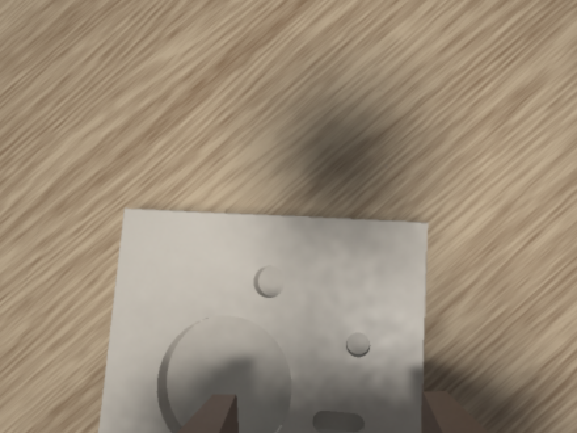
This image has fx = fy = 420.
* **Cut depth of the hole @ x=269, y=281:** 0.7 cm
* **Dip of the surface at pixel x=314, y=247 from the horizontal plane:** 0 degrees
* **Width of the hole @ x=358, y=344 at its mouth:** 0.8 cm
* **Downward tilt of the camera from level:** 77 degrees
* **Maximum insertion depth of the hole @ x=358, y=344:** 0.5 cm
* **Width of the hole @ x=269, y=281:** 1.1 cm
